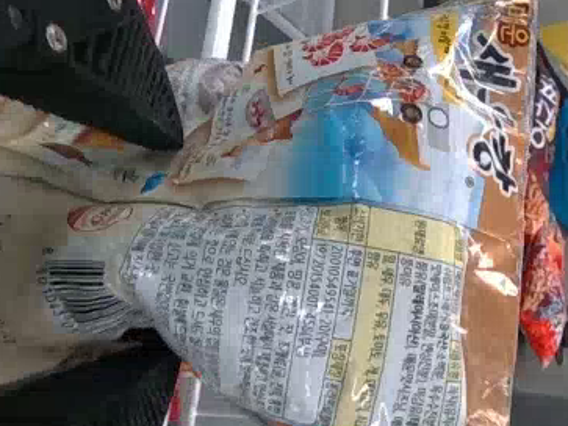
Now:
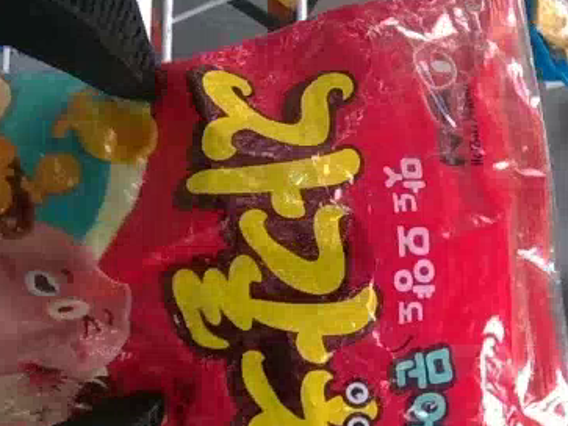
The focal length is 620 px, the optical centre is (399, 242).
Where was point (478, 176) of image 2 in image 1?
out of view
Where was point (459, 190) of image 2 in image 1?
out of view
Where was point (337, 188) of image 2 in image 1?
out of view
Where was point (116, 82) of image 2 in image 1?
moved
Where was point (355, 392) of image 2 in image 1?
out of view
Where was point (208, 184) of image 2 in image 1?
out of view
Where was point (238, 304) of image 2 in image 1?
out of view
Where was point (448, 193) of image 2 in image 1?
out of view
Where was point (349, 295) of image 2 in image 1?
out of view
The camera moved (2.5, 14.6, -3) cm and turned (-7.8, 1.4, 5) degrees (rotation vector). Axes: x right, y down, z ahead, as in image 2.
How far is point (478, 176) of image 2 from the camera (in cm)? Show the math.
In image 1: out of view, so can't triangulate
Depth by eye ≈ 15.1 cm
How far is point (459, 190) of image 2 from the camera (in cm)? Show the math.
In image 1: out of view, so can't triangulate
Depth by eye ≈ 14.9 cm
